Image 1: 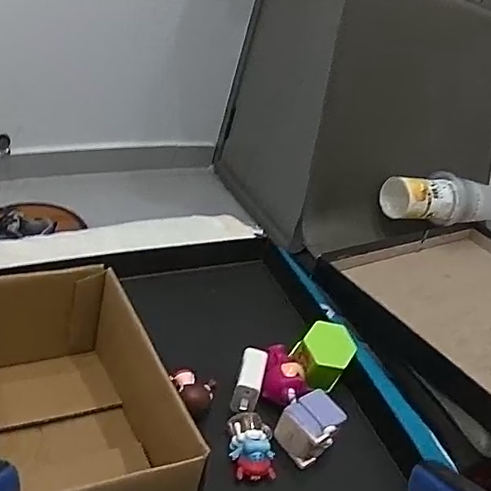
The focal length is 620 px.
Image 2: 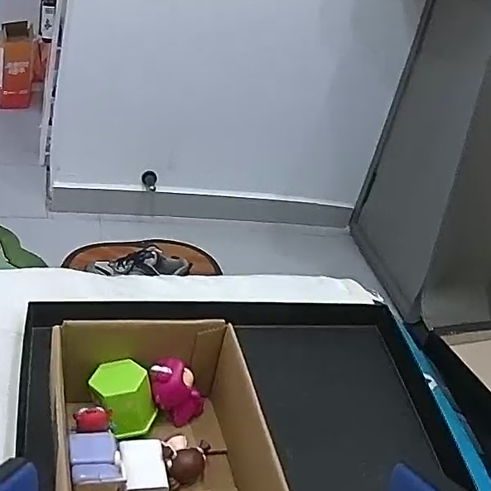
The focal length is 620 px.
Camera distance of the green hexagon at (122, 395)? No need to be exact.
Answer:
521 mm
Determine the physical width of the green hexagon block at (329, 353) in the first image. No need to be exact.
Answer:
50 mm
